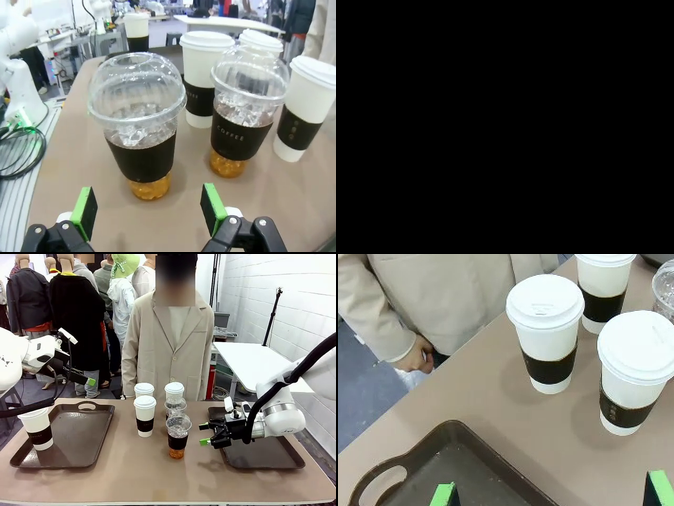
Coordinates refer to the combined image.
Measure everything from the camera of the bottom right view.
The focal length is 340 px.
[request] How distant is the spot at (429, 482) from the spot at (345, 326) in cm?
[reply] about 187.4cm
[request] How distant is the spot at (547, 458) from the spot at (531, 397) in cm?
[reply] about 9.8cm
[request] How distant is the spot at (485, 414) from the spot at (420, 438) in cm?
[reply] about 10.3cm
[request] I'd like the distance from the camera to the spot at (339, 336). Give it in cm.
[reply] about 197.0cm
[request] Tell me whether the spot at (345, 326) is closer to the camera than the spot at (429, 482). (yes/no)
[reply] no
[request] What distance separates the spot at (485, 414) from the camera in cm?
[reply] about 50.0cm
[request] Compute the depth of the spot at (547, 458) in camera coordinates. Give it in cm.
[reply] about 44.9cm
